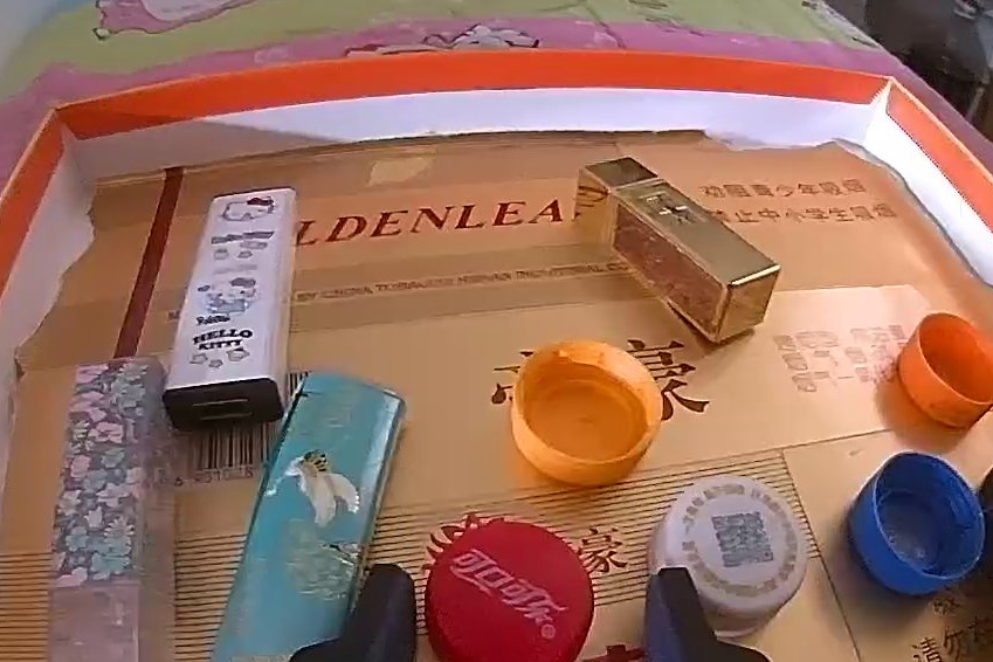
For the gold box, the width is 0.025 meters.
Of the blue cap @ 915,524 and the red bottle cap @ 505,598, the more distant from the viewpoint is the blue cap.
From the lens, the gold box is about 0.171 meters away.
